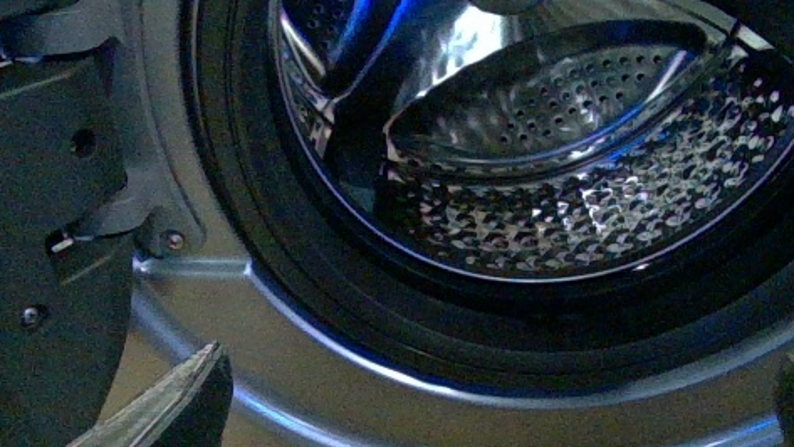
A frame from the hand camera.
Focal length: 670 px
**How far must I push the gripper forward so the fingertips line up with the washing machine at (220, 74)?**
~21.8 cm

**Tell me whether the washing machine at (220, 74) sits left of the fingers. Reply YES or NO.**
YES

